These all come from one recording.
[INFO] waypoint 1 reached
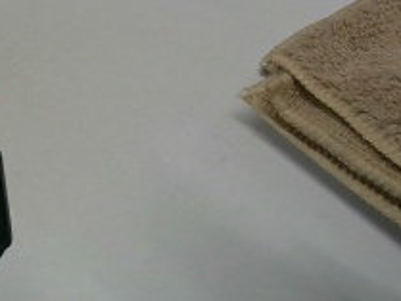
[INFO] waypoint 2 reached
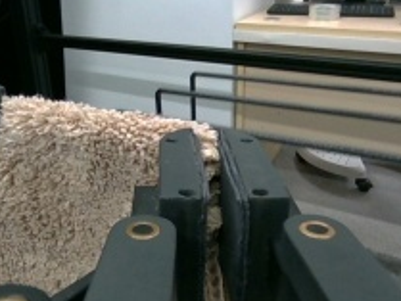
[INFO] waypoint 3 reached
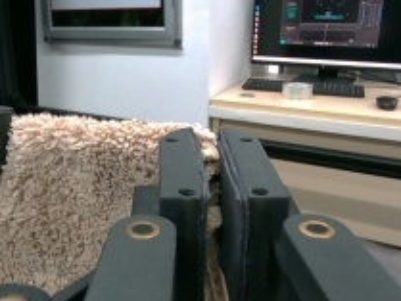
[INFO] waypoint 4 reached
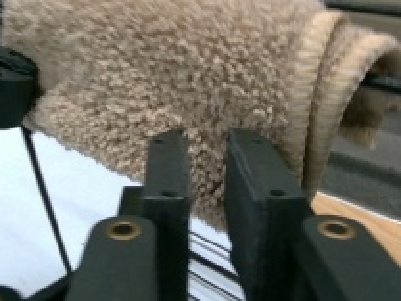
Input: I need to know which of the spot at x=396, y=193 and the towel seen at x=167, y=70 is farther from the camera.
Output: The spot at x=396, y=193.
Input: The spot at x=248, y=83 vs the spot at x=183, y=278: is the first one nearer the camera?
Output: No.
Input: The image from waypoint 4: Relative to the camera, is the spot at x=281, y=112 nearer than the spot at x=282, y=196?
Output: No.
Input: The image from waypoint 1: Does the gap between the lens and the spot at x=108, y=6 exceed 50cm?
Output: No.
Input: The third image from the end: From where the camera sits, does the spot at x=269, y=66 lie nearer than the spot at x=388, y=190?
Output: Yes.
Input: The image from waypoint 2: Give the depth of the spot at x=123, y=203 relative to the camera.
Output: Approx. 13.6cm.
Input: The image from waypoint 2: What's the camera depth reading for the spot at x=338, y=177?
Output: Approx. 192.8cm.
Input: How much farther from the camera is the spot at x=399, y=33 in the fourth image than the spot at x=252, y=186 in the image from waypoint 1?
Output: 108.3cm.
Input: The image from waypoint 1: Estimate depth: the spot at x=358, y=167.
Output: Approx. 14.8cm.
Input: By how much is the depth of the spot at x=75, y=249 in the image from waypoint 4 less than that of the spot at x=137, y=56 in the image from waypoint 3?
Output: 112.0cm.
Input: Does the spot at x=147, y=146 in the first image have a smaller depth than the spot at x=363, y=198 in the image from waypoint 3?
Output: Yes.
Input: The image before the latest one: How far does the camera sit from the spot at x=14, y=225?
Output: Approx. 15.4cm.
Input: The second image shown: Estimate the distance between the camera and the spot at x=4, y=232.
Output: Approx. 13.7cm.
